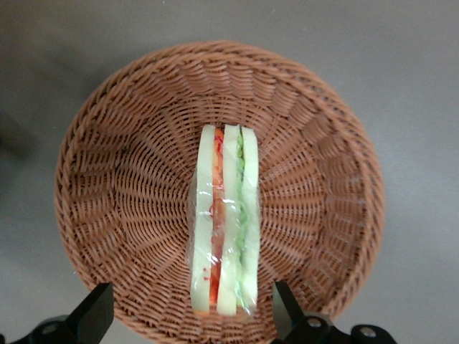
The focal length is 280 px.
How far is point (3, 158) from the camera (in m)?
0.31
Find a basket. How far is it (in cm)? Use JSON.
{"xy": [122, 180], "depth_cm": 29.0}
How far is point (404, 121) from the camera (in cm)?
26.4
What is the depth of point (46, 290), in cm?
34.3
